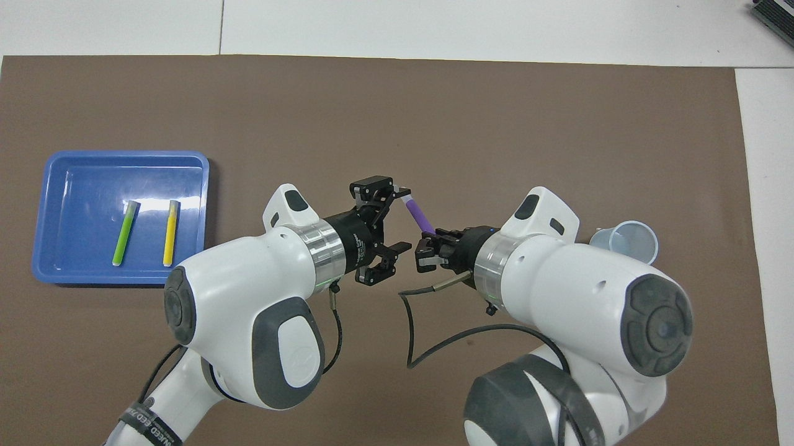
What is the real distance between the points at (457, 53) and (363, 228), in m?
0.584
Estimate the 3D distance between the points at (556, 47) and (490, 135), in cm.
25.2
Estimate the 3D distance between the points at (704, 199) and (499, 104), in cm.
47.2
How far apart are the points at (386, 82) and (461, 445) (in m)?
0.761
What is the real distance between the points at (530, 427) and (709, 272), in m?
0.780
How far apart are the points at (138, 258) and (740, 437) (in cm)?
123.5
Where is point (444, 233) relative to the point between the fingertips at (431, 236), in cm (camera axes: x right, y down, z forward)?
1.6, -0.5, -2.6
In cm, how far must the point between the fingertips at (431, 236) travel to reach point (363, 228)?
13.0
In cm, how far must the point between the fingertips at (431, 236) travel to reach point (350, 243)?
15.5
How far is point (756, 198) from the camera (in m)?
0.895
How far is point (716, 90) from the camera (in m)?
0.932
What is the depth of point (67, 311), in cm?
85.0
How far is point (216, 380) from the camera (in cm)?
44.6
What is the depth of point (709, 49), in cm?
94.1
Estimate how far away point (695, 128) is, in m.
0.924
